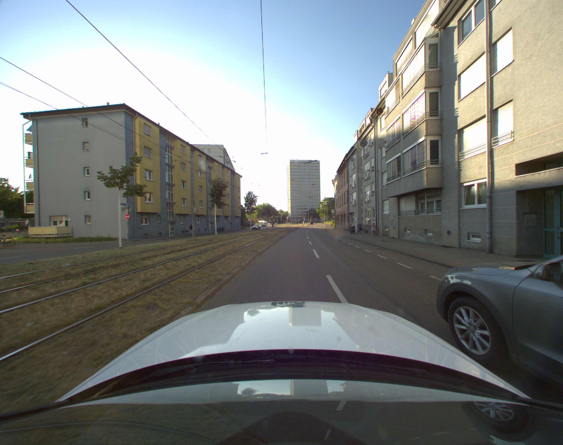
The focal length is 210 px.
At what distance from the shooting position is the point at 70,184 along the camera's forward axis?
2464 cm

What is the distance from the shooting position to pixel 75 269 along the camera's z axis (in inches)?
251

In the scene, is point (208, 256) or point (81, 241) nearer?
point (208, 256)

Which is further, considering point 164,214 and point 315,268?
point 164,214

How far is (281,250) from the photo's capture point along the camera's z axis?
11446 millimetres

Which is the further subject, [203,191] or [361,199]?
[203,191]

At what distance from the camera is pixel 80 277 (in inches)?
209

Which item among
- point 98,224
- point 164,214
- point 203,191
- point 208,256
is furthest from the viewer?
point 203,191

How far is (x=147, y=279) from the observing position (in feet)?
16.5

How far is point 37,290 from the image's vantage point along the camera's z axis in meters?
4.36

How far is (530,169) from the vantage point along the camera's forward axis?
26.2 feet

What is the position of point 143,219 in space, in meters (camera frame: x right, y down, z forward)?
(-17.88, -0.25, 26.61)

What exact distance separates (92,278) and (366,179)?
2627 centimetres

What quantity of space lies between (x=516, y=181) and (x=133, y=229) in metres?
31.3

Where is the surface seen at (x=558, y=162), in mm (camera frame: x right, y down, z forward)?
(9579, -2037, 7399)

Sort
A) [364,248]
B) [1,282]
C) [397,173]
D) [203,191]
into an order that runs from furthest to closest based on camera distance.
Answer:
1. [203,191]
2. [397,173]
3. [364,248]
4. [1,282]

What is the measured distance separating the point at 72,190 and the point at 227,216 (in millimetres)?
29237

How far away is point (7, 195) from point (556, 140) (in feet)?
217

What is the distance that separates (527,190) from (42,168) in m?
42.2

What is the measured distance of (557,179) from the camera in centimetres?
665

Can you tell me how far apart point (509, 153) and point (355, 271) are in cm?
794

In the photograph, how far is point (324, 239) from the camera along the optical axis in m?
19.6

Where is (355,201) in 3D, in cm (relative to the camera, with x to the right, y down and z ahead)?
(1034, -290, 3130)
